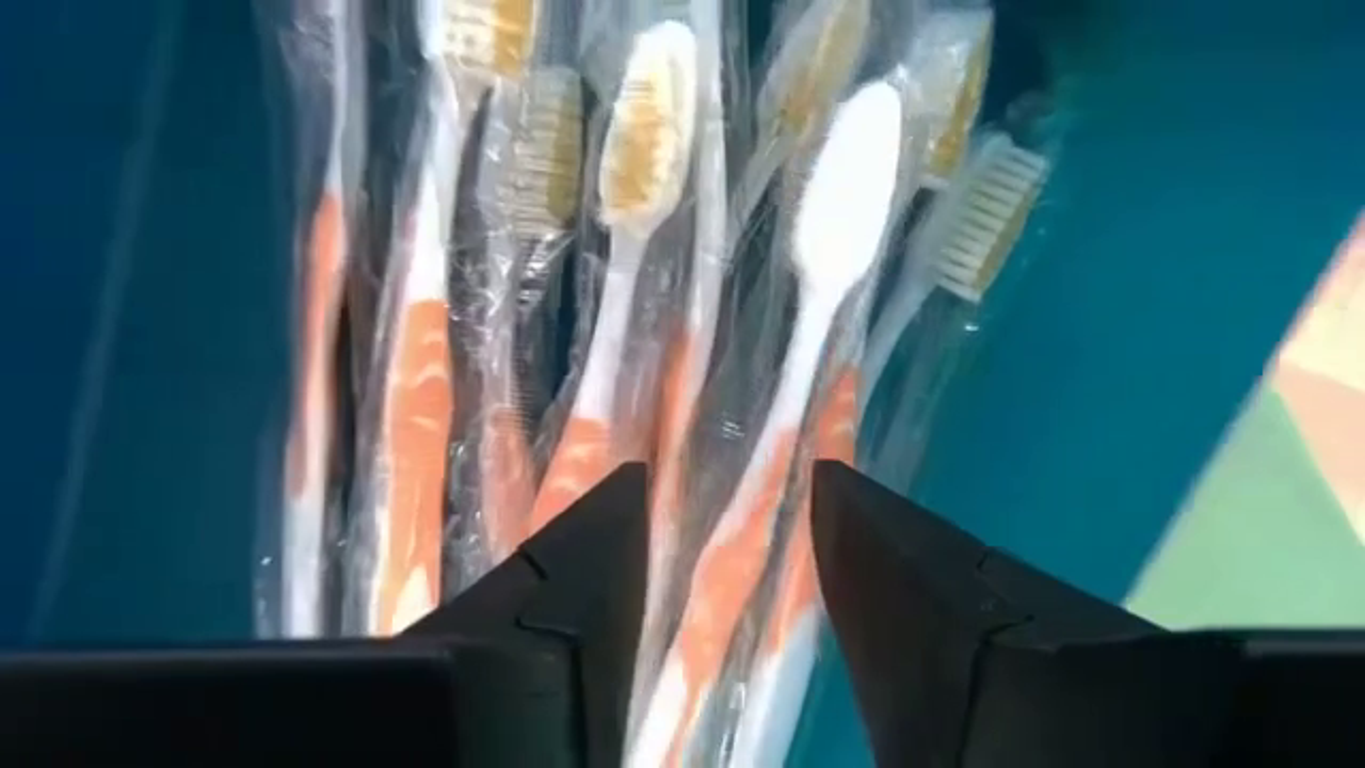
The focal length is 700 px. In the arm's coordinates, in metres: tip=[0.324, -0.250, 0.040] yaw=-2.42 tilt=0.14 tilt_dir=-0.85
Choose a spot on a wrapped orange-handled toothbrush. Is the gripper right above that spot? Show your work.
Wrapped orange-handled toothbrush: pixel (794, 385)
Going straight down, the gripper lands at: (741, 466)
Error right in the picture: about 0.009 m
Error up in the picture: about 0.015 m
Picture right, in the arm's axes = (cos(yaw), sin(yaw)) = (cos(-2.42), sin(-2.42)) = (-0.751, -0.661)
Picture up, in the arm's axes = (-sin(yaw), cos(yaw)) = (0.661, -0.751)
Move = error right * picture right + error up * picture up = 0.009 * (-0.751, -0.661) + 0.015 * (0.661, -0.751) = (0.003, -0.017) m
Goal = tip + move = (0.324, -0.250) + (0.003, -0.017) = (0.327, -0.267) m
Length of the move = sqrt(0.003^2 + (-0.017)^2) = 0.017 m
Lined up (within 0.02 m)? 0.017 < 0.02, so yes
